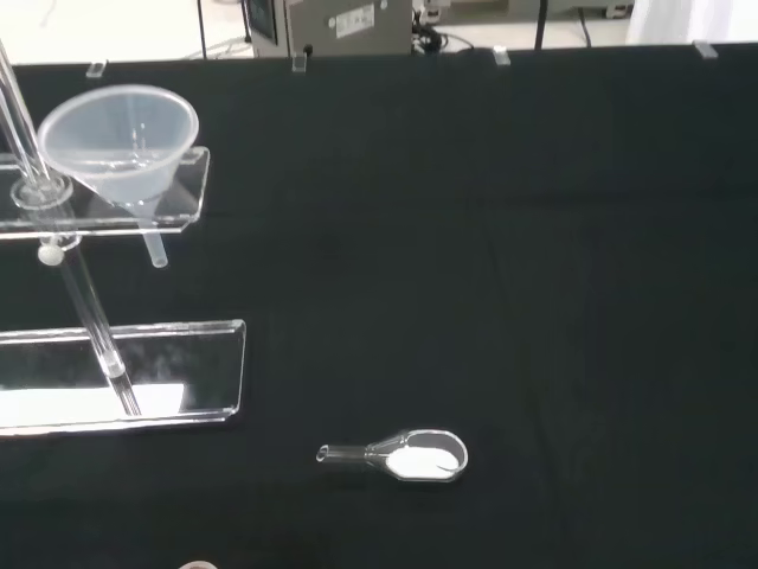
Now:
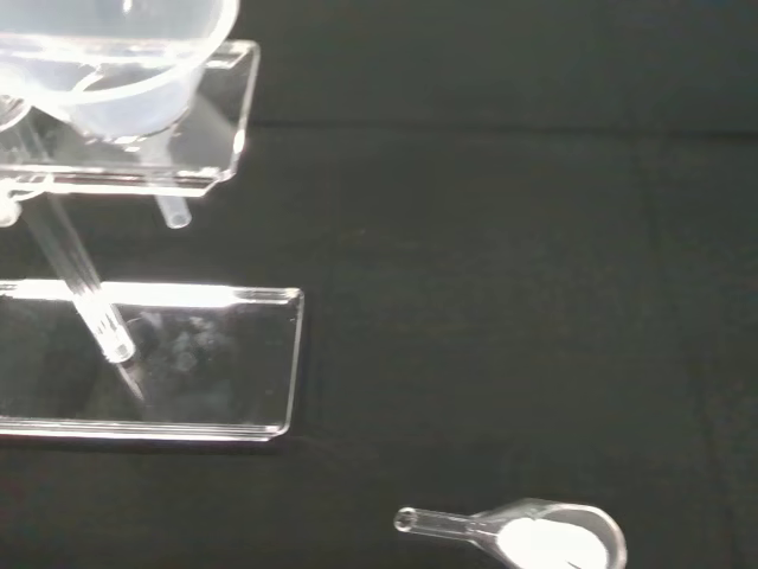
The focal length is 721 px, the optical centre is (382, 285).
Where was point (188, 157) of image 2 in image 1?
[169, 212]
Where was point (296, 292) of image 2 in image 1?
[240, 322]
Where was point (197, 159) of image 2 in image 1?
[175, 212]
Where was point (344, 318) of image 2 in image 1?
[276, 337]
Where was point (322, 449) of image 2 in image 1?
[264, 421]
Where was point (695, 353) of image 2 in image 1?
[519, 340]
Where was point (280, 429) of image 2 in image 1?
[233, 409]
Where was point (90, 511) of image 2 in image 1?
[101, 473]
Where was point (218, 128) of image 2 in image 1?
[187, 199]
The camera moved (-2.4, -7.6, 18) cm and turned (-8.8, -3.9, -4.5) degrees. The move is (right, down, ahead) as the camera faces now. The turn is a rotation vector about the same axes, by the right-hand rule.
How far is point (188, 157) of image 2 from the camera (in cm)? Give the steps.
In image 1: (169, 212)
Lens distortion: small
Corrected for the turn = (169, 212) rotated by (8.8, 3.9, 4.5) degrees = (227, 85)
Parallax in y = 85 - 157 = -72 px
Pixels from centre = 85 - 285 = -200 px
Depth = (focal length * move down - pixels from centre * move ahead) / parallax = (721 * (-7.6) - (-200) * 18) / (-72) = (-5479.6 - (-3600)) / (-72) = -1879.6 / (-72) = 26.1 cm
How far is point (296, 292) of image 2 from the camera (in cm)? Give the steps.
In image 1: (240, 322)
Lens distortion: small
Corrected for the turn = (240, 322) rotated by (8.8, 3.9, 4.5) degrees = (292, 202)
Parallax in y = 202 - 292 = -90 px
Pixels from centre = 202 - 285 = -83 px
Depth = (focal length * move down - pixels from centre * move ahead) / parallax = (721 * (-7.6) - (-83) * 18) / (-90) = (-5479.6 - (-1494)) / (-90) = -3985.6 / (-90) = 44.3 cm
